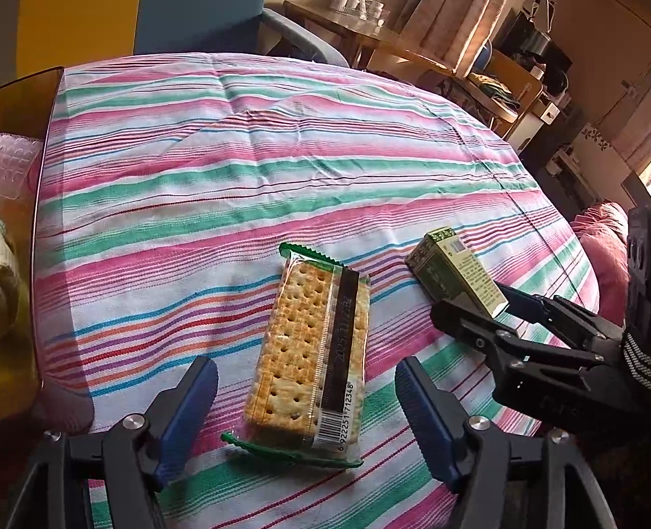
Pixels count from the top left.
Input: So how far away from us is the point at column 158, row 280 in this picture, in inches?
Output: 5in.
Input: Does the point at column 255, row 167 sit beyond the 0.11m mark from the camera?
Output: Yes
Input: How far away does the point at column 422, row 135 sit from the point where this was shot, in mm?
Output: It's roughly 379mm from the lens.
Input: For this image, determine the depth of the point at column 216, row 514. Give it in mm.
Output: Roughly 85mm from the viewpoint.
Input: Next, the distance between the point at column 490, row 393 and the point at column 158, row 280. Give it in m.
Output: 0.21m or so.
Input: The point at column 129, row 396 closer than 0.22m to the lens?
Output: Yes
